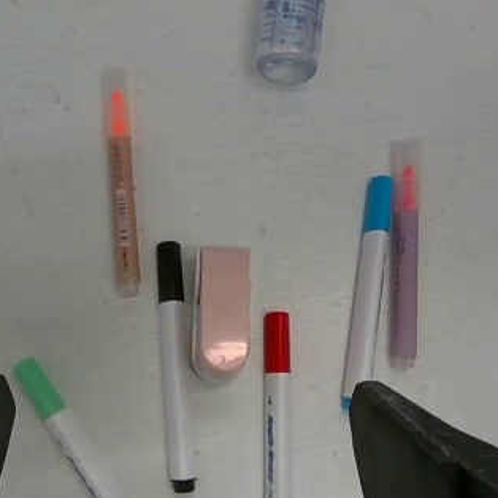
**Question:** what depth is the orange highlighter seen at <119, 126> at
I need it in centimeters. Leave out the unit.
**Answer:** 32

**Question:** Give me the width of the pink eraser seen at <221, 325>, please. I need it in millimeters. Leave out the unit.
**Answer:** 25

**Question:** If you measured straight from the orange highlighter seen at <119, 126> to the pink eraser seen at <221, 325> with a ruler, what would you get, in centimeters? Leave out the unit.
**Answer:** 12

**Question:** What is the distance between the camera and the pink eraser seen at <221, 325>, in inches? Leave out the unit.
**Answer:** 11

